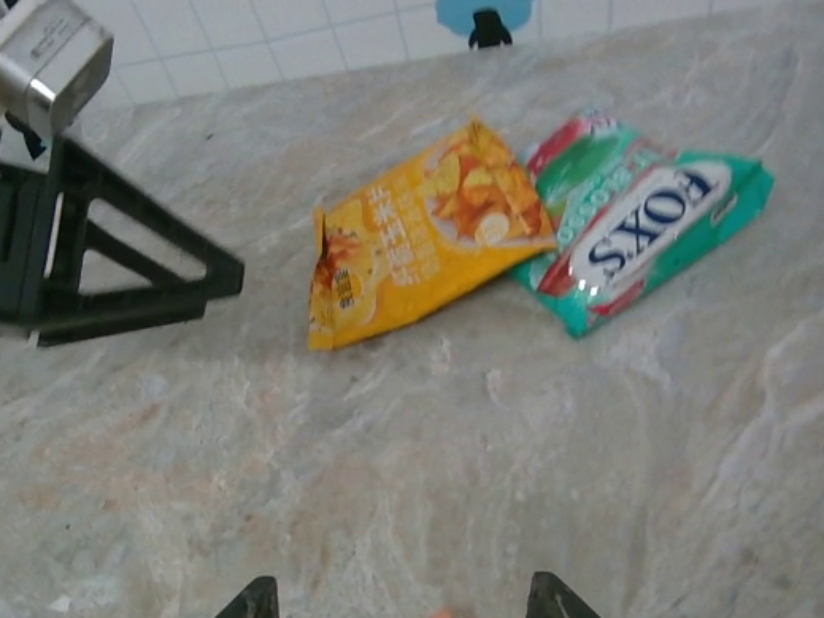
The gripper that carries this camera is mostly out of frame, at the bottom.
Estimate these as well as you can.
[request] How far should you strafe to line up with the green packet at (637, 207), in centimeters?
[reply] right: 12.0
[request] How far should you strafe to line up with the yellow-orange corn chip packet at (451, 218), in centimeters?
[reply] right: 2.9
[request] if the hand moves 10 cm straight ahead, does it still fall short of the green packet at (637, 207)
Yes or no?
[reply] Yes.
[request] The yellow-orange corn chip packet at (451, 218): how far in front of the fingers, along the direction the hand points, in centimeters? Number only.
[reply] 29.8
